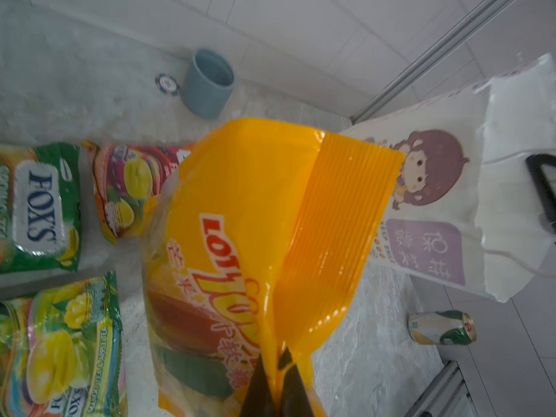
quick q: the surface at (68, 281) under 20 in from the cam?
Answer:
yep
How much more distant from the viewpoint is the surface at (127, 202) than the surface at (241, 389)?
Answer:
approx. 6.6 in
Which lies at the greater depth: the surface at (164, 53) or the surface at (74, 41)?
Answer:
the surface at (164, 53)
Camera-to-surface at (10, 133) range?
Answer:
approx. 10.3 in
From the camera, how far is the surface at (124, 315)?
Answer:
approx. 10.1 in
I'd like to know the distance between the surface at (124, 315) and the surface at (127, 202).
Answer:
approx. 4.7 in
